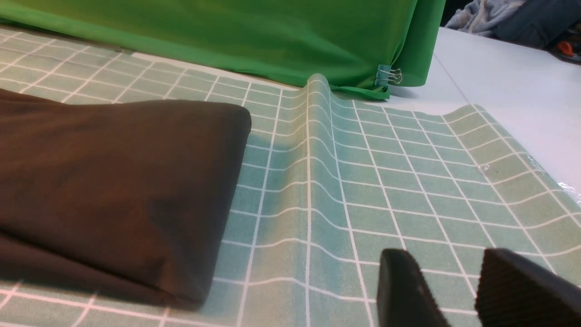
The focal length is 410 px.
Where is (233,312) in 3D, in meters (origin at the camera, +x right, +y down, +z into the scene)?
(-0.046, 0.099, 0.289)

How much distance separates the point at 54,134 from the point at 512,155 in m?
0.516

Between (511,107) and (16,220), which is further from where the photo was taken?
(511,107)

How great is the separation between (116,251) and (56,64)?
1.293ft

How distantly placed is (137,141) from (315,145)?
0.190m

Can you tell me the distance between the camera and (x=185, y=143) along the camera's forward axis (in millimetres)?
387

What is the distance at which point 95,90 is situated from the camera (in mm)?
522

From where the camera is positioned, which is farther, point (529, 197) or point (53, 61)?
point (53, 61)

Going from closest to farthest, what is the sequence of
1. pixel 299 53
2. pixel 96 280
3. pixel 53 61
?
pixel 96 280
pixel 53 61
pixel 299 53

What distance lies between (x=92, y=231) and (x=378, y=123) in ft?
1.390

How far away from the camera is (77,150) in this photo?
34.9 cm

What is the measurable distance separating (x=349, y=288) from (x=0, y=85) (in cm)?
46.5

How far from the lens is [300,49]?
661 mm

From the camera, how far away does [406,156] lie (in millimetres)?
535

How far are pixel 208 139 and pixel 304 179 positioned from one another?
0.103 meters

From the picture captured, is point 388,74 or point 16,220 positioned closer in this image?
point 16,220

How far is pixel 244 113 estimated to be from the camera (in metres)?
0.460

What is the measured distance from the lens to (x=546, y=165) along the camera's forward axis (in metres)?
0.583

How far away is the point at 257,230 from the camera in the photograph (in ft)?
1.194

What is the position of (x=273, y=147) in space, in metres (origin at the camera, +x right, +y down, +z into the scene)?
(-0.030, -0.028, 0.493)

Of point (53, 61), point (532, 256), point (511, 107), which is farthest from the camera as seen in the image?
point (511, 107)

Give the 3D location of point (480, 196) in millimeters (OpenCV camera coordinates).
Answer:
(212, 30, 484)

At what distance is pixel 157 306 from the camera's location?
0.281m
